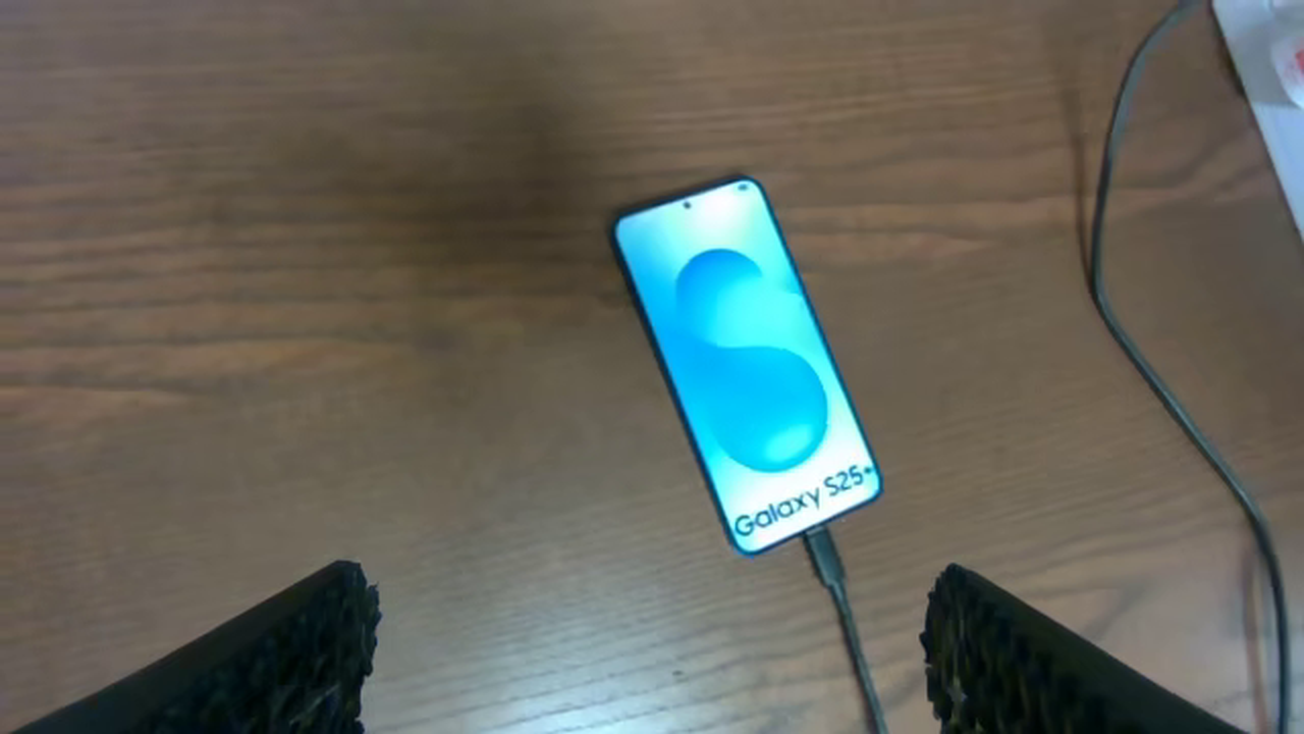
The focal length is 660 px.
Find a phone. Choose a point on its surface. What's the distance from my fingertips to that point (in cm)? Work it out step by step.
Where the fingertips would meet: at (650, 602), depth ≈ 9.5 cm
Phone: at (767, 410), depth ≈ 28.8 cm
Ahead = object depth - fingertip depth = 28.8 - 9.5 = 19.3 cm
Right of the fingertips ≈ 4.9 cm
Down from the fingertips ≈ -1.5 cm
Straight-line distance = √(ahead² + right² + down²) = √(19.3² + 4.9² + (-1.5)²) = 20.0 cm
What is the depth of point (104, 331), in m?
0.247
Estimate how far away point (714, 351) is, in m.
0.288
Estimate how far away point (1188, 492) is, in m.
0.337
